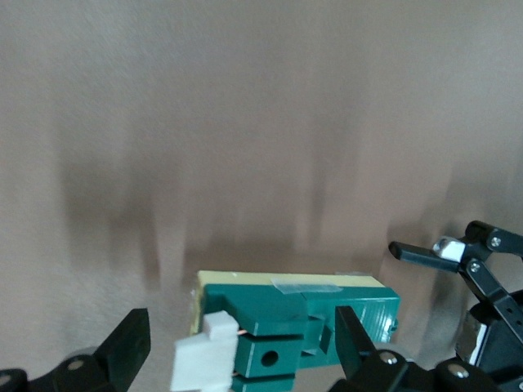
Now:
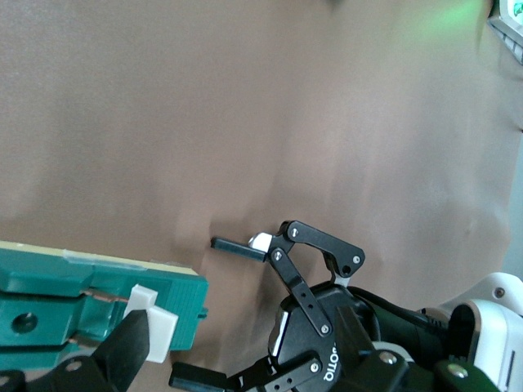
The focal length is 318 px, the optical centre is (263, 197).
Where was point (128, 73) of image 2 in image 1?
[307, 90]
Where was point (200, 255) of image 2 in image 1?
[379, 261]
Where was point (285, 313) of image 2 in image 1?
[482, 325]
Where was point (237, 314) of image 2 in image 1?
[412, 314]
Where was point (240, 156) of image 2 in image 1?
[417, 154]
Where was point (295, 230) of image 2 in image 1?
[496, 240]
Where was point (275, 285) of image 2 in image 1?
[450, 282]
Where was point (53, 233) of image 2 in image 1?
[255, 260]
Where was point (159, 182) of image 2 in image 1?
[340, 197]
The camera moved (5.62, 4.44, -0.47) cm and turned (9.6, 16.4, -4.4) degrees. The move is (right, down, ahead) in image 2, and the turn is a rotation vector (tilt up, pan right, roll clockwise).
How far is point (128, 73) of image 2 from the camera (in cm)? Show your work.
Match in image 1: (307, 90)
Lens distortion: small
Without the rotation = (307, 90) rotated by (-9.6, -16.4, 4.4) degrees = (221, 147)
Parallax in x = 221 − 128 = 93 px
Pixels from centre = 221 − 263 = -42 px
Depth = (focal length × move right − pixels from centre × move ahead) / parallax = (318 × 5.62 − (-42) × (-0.47)) / 93 = (1787.16 − 19.74) / 93 = 1767.42 / 93 = 19.0 cm
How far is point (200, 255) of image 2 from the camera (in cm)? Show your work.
Match in image 1: (379, 261)
Lens distortion: small
Without the rotation = (379, 261) rotated by (-9.6, -16.4, 4.4) degrees = (279, 319)
Parallax in x = 279 − 200 = 79 px
Pixels from centre = 279 − 263 = 16 px
Depth = (focal length × move right − pixels from centre × move ahead) / parallax = (318 × 5.62 − 16 × (-0.47)) / 79 = (1787.16 − (-7.52)) / 79 = 1794.68 / 79 = 22.7 cm
